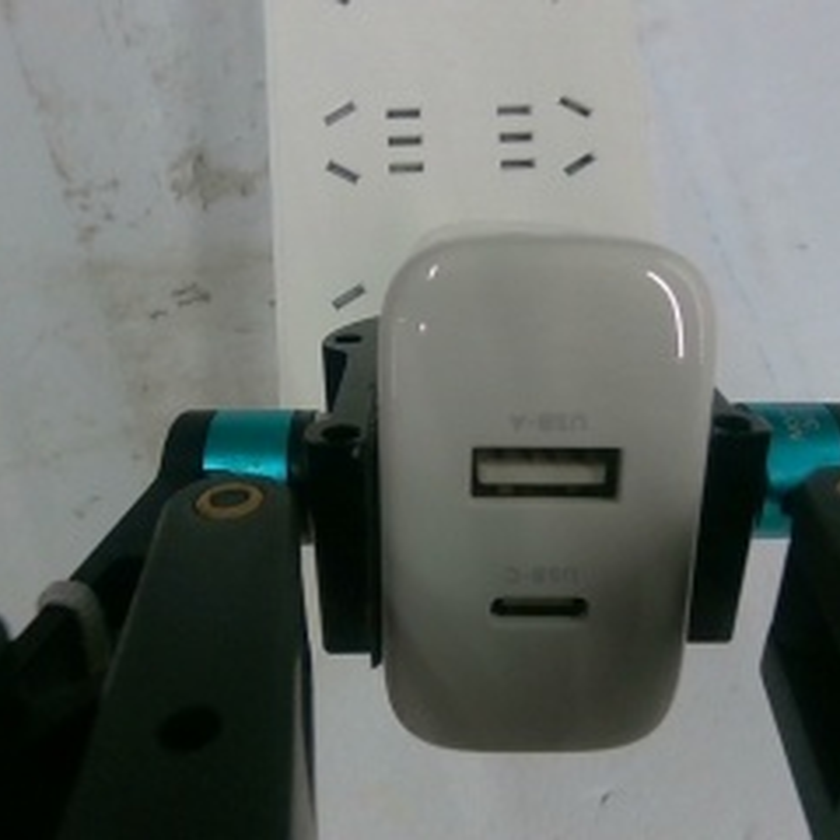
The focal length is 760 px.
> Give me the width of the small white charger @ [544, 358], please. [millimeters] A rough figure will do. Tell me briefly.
The small white charger @ [544, 358]: about 35 millimetres.
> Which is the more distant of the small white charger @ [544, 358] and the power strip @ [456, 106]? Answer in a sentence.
The power strip is further away.
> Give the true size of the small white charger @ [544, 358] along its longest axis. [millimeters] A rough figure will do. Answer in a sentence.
It comes to about 60 millimetres.
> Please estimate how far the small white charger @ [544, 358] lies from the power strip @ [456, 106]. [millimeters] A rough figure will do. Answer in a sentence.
I get 112 millimetres.
